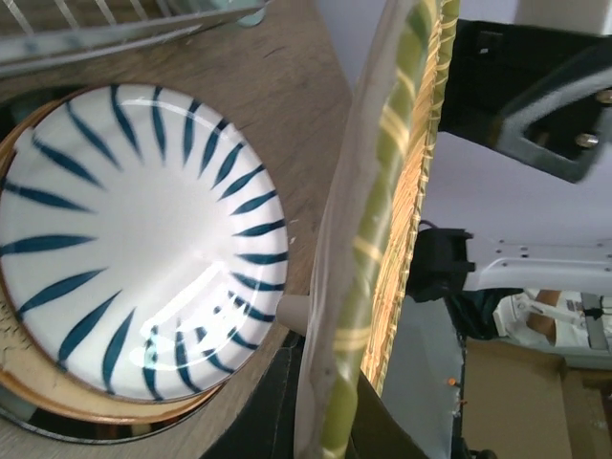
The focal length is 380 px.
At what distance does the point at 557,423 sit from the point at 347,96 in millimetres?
3368

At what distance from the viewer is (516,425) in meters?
2.909

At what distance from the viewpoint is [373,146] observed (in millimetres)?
66

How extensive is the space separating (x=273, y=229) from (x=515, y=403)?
3477 millimetres

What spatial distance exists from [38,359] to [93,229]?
7.1cm

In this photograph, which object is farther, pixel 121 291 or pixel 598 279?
pixel 598 279

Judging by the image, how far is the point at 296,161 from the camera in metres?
0.474

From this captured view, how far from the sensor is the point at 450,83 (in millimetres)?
233

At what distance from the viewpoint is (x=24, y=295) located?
17.5 centimetres

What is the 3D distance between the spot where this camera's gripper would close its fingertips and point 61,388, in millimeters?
150

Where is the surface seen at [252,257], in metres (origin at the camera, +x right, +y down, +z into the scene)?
(-0.046, 0.020, 0.305)

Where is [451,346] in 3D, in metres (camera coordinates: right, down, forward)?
(0.345, 0.277, 0.907)

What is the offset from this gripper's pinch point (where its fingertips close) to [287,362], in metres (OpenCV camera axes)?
(-0.005, -0.007, -0.014)

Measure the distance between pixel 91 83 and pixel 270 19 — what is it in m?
0.300

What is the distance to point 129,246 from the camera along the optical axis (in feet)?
0.741

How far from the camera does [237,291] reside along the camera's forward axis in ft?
0.941

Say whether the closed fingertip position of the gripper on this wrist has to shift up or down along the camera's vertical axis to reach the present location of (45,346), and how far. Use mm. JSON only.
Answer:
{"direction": "down", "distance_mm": 19}

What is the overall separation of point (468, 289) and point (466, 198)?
1.148 feet

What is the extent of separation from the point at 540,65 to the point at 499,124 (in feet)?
0.250

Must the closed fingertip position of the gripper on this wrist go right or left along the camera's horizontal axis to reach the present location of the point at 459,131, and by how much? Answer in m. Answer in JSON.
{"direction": "right", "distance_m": 0.098}

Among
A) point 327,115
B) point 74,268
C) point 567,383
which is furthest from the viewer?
point 567,383

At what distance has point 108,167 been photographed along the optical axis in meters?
0.222

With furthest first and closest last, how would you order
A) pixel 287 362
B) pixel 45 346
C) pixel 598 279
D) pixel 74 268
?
pixel 598 279 → pixel 74 268 → pixel 45 346 → pixel 287 362

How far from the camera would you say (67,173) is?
0.202 meters

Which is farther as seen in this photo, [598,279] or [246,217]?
[598,279]

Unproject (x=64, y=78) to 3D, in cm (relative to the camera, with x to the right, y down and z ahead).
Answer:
(-16.3, -10.2, 24.6)

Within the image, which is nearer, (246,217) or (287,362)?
(287,362)
